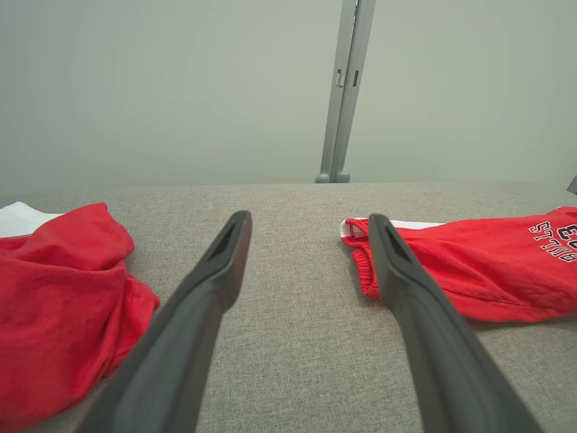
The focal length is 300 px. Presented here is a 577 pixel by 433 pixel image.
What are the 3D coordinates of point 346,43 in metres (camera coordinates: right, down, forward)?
(0.122, -0.362, 0.583)

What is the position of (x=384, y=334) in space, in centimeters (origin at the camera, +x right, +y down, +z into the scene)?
(7.5, 9.1, 22.1)

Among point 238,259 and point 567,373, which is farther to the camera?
point 567,373

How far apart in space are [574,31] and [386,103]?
19.83 inches

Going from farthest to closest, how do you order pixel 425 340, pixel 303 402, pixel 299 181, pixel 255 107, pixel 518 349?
1. pixel 299 181
2. pixel 255 107
3. pixel 518 349
4. pixel 303 402
5. pixel 425 340

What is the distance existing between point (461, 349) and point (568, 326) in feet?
0.919

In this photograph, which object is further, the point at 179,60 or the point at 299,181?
the point at 299,181

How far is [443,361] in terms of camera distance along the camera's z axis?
0.060 meters

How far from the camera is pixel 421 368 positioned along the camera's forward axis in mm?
65

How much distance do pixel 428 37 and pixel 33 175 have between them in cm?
83.5

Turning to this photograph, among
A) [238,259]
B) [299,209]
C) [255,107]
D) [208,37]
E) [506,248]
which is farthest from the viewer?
[255,107]

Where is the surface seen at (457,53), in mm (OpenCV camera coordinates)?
(383, -370, 616)

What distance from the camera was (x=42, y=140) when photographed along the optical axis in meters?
0.505

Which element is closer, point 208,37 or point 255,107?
point 208,37

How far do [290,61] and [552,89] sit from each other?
0.709 m

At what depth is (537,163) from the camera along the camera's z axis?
82.8 centimetres

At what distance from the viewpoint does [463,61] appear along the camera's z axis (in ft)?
2.056

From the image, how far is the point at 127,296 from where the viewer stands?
20.5cm

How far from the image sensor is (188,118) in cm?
57.5

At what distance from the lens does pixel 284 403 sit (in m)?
0.181

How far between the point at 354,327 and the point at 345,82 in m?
0.558

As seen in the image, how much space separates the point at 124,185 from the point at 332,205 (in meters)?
0.465

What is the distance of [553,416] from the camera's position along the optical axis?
18.0 centimetres
